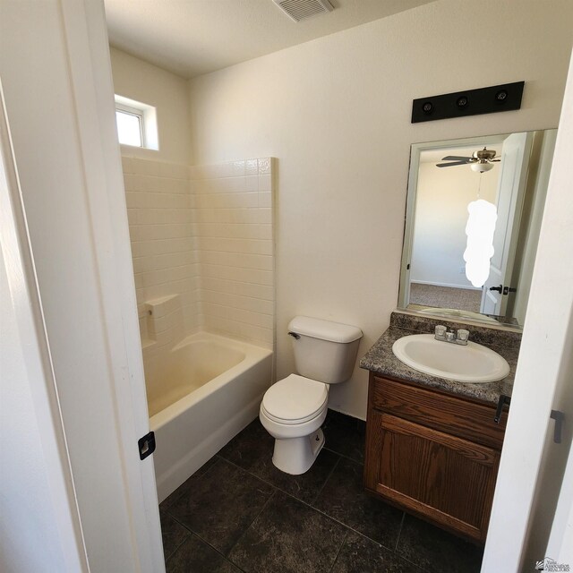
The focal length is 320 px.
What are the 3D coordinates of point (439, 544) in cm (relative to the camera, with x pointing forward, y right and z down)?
(145, 70, 118)

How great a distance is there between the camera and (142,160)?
2146 millimetres

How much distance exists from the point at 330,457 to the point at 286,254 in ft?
4.43

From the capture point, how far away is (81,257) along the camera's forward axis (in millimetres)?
555

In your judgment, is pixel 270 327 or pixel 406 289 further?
pixel 270 327

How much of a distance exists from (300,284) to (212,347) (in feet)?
3.10

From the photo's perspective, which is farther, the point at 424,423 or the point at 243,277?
the point at 243,277

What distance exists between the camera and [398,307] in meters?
1.92

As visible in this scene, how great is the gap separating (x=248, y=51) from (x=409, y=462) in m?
2.49

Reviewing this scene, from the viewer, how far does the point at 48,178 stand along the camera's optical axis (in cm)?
50

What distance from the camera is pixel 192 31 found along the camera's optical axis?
70.0 inches

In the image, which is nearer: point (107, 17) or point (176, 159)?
point (107, 17)

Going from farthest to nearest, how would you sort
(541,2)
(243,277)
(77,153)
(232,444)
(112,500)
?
(243,277), (232,444), (541,2), (112,500), (77,153)

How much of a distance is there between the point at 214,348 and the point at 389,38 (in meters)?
2.33

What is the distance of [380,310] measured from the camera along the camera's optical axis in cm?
198

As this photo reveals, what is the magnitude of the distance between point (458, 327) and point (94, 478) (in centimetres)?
173

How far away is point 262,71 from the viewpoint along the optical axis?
208 cm

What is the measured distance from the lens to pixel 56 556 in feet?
2.39

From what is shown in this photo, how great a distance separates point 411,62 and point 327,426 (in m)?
2.28

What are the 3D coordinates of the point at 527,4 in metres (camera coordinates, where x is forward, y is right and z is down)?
(1.37, 1.04, -1.22)

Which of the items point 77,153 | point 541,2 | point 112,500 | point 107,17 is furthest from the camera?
point 107,17

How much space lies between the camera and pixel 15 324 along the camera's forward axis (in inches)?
22.9

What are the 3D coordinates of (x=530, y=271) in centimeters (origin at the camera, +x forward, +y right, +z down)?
(153, 118, -7)
